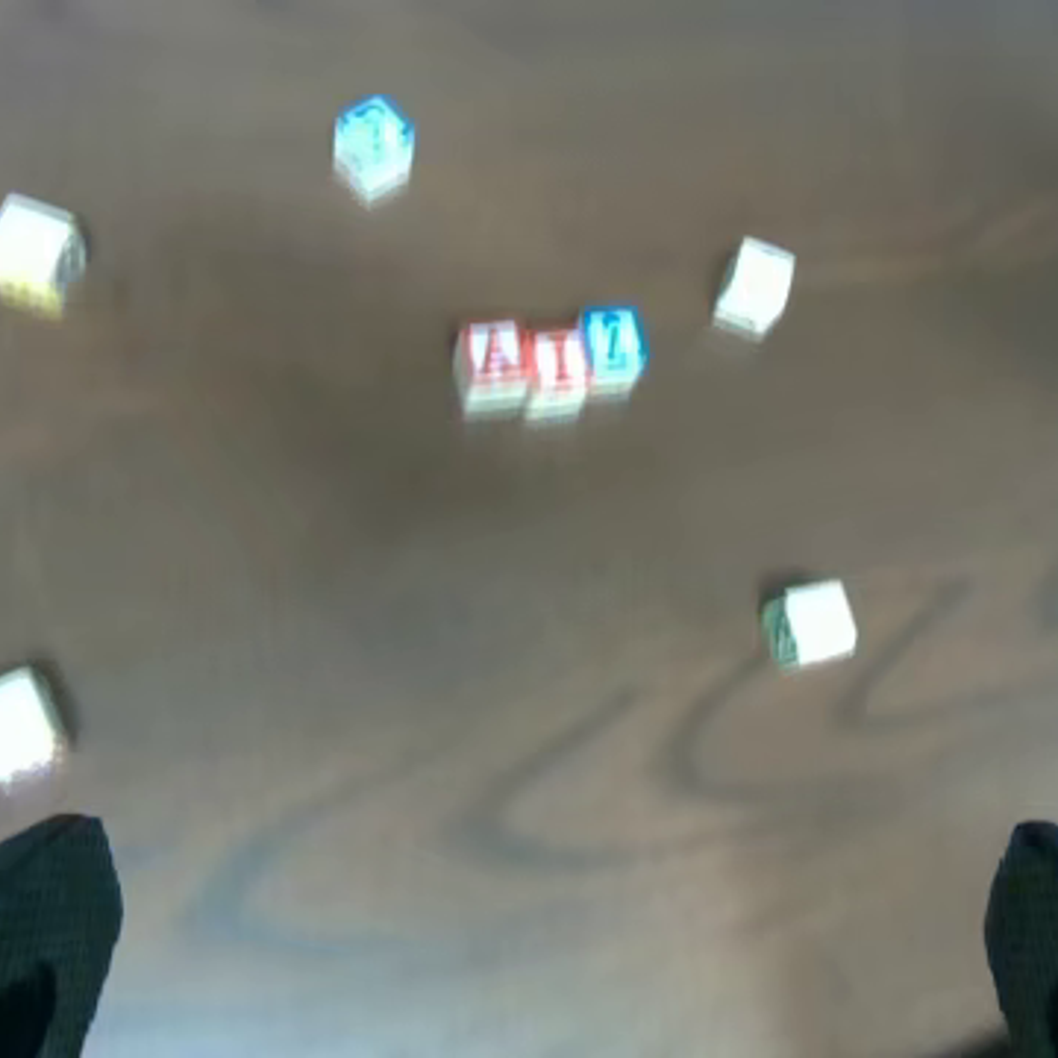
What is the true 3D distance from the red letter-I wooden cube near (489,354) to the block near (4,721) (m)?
approx 0.254 metres

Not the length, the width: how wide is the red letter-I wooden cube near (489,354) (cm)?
It measures about 3.5 centimetres.

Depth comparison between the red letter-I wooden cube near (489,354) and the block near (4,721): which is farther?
Probably the red letter-I wooden cube.

